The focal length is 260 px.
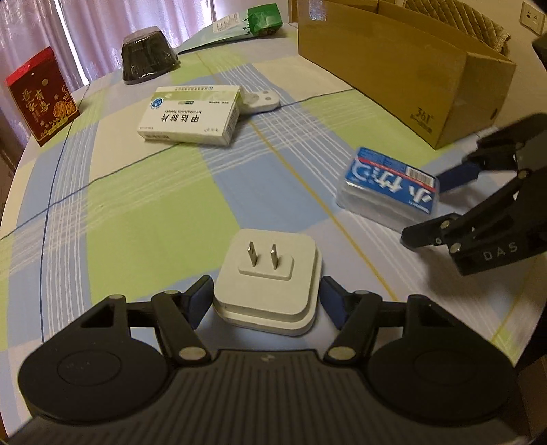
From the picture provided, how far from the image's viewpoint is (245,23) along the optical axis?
47.2 centimetres

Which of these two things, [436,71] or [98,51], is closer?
[436,71]

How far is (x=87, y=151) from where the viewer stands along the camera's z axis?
0.292m

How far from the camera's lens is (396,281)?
168 mm

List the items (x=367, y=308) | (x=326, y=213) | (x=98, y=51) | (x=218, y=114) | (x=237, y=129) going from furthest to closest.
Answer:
(x=98, y=51) > (x=237, y=129) > (x=218, y=114) > (x=326, y=213) > (x=367, y=308)

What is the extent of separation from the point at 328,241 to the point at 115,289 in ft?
0.579

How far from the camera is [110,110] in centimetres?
35.7

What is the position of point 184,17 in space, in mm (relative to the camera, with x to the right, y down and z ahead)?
(-457, -1097, 1014)

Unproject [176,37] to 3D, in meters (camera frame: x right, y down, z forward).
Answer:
(-0.512, -1.014, 1.094)

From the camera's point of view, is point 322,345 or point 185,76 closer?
point 322,345

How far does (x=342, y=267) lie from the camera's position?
0.585ft

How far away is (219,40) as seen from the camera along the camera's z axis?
0.490m

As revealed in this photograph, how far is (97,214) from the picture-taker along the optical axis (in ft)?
0.737

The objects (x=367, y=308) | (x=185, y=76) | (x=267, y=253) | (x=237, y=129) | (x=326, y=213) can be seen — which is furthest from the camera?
(x=185, y=76)

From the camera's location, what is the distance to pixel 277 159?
0.250 meters

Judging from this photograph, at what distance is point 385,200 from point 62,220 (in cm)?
33.0

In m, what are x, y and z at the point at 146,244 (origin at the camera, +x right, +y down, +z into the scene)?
(-0.104, 0.022, 0.201)

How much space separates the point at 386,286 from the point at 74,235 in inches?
11.53

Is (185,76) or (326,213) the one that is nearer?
(326,213)

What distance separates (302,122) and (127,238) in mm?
227

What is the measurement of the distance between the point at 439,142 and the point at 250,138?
223 millimetres

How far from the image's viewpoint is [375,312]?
0.083 m

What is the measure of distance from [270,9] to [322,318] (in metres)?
0.649
